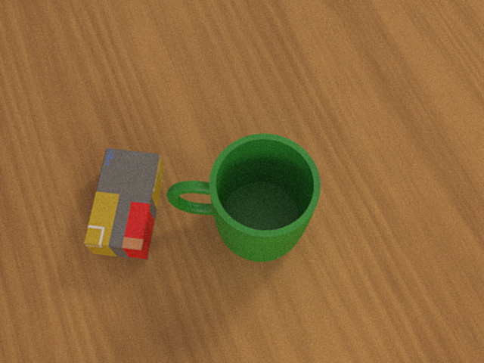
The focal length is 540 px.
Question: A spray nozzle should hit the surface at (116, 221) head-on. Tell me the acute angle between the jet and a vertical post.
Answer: 0 deg

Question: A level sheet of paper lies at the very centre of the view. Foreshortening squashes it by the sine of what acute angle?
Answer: 68 deg

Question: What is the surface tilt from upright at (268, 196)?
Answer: 90 deg

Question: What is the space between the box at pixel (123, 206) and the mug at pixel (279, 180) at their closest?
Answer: 17 millimetres

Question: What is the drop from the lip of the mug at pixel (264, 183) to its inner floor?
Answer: 81 millimetres

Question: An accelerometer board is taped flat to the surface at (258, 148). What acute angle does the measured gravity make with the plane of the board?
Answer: 0 deg

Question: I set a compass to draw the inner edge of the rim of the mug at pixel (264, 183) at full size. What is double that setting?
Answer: 73 millimetres

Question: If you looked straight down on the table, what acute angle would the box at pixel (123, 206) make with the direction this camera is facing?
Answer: 5 deg

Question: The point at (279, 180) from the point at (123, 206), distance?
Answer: 136 millimetres

